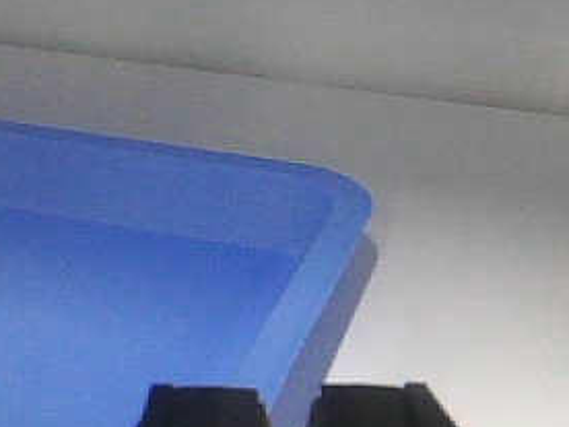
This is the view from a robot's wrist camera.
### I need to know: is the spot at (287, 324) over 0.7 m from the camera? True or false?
False.

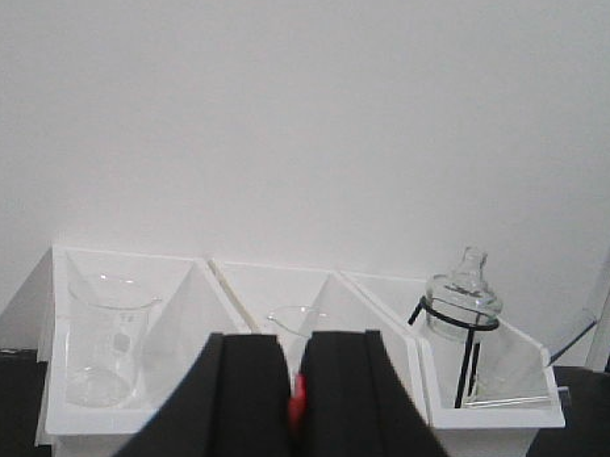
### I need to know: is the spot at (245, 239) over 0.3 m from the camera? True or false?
True.

